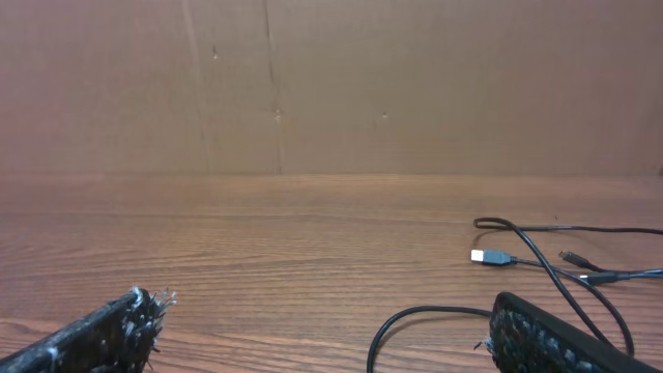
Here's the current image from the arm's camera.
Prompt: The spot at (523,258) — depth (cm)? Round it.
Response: 39 cm

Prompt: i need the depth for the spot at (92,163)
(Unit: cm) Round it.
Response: 70 cm

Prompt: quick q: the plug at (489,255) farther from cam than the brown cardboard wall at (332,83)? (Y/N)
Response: N

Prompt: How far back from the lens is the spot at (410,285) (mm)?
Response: 360 mm

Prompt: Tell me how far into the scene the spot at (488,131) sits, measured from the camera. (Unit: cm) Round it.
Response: 58 cm

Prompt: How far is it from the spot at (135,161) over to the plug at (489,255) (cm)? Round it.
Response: 67 cm

